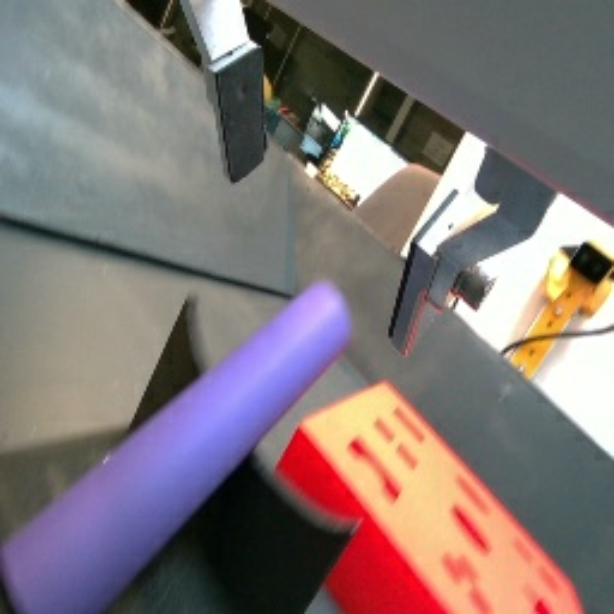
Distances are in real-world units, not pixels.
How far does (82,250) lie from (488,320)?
570mm

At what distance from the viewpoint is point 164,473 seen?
0.130 m

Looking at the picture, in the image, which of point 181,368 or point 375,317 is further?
point 375,317

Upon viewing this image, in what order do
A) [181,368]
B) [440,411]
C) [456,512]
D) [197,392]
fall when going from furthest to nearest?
[440,411], [456,512], [181,368], [197,392]

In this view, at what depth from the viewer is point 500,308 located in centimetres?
59.9

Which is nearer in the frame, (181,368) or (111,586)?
(111,586)

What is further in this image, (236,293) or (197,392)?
(236,293)

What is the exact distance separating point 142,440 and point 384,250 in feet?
1.710

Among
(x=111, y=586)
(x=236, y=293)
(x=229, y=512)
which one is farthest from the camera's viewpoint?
(x=236, y=293)

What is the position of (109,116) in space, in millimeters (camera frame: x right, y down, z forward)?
(-186, -139, 361)

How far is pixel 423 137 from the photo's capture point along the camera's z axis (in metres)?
4.130

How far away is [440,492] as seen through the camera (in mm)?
309

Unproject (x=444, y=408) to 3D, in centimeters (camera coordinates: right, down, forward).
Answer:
(20.7, 10.9, 53.3)

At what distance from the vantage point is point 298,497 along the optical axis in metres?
0.164

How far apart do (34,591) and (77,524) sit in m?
0.015

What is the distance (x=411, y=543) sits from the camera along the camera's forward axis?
0.223m

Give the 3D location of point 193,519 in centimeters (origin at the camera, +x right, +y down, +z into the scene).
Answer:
(-5.4, 8.0, 18.6)

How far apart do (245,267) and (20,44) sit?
298 mm

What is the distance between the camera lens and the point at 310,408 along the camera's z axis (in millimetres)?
396

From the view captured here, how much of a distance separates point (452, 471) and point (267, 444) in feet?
0.632

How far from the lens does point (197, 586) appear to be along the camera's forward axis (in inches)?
6.70

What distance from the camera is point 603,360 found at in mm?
526

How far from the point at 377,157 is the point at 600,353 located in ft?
7.591
